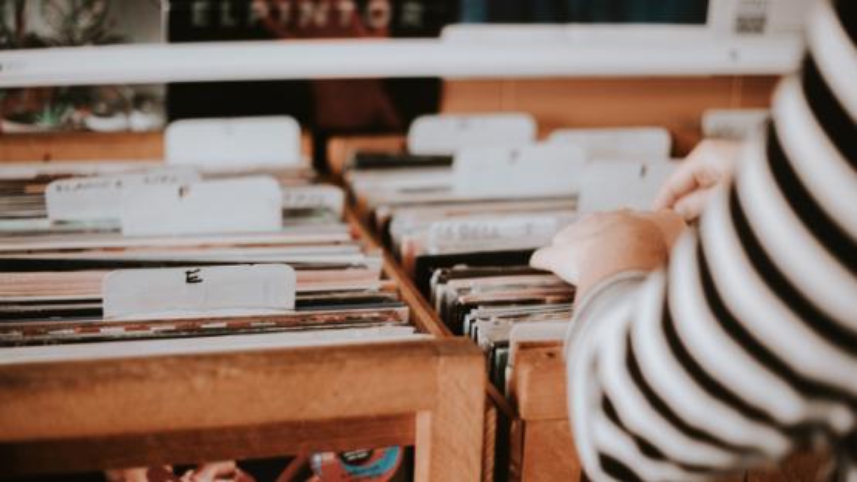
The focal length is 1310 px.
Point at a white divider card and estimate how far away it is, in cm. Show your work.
Location: (198, 291)
Opposite edges: (102, 295), (295, 288)
Span in the image = sqrt((295 - 102)^2 + (295 - 288)^2) = 193 px
True span ≈ 14.5 cm
Distance from the camera = focal length * true span / span in the image = 1310 * 14.5 / 193 = 98.4 cm
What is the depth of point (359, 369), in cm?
85.9
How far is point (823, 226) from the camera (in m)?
0.701
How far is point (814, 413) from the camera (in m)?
0.725
